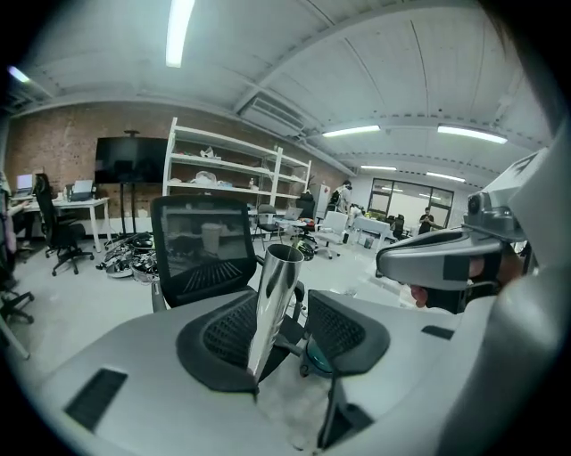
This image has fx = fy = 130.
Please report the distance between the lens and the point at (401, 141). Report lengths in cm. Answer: The point at (401, 141) sits about 256.8 centimetres away.
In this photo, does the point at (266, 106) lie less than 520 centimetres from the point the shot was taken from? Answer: yep
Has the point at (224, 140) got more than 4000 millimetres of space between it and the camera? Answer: nope
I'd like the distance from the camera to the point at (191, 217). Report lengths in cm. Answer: I'd estimate 56.3 centimetres.
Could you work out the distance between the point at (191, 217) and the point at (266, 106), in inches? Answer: Best guess: 114.9 inches.
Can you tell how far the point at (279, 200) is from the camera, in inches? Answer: Looks like 157.6 inches.
